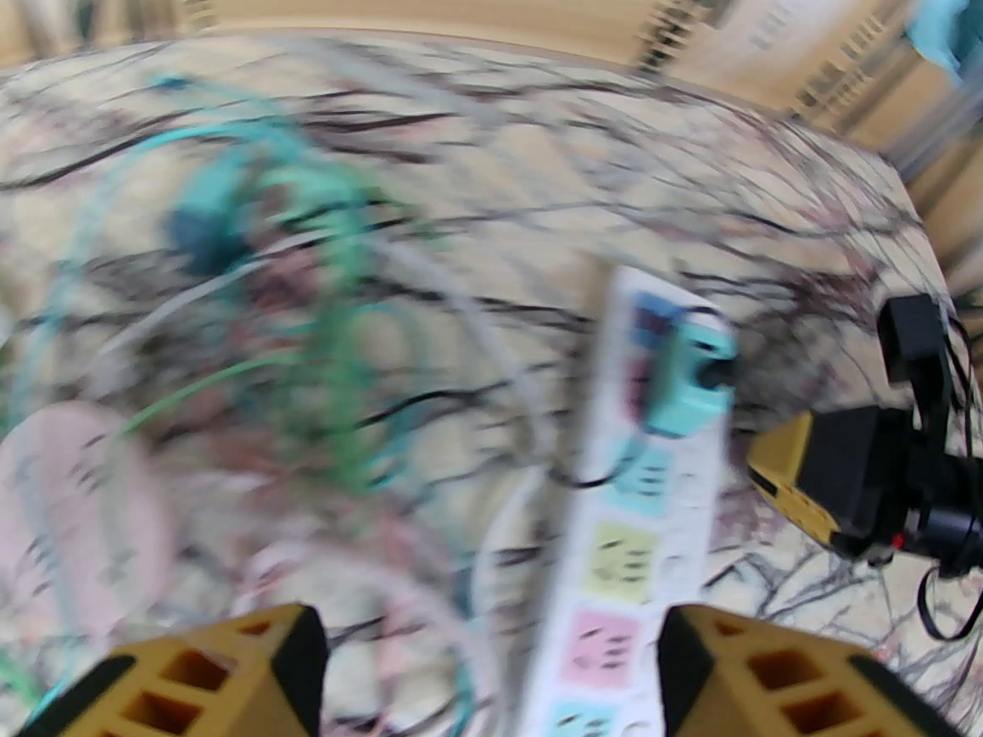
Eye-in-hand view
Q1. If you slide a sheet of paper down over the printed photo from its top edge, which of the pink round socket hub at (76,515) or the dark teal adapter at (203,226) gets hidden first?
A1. the dark teal adapter

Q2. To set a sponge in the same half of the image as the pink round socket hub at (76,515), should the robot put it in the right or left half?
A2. left

